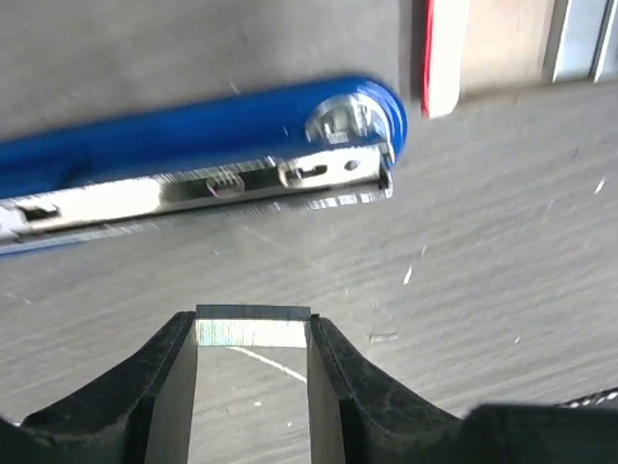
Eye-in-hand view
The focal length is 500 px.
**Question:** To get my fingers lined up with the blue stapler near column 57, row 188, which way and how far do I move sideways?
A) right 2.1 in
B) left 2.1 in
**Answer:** B

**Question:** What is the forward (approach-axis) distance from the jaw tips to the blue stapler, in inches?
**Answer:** 1.0 in

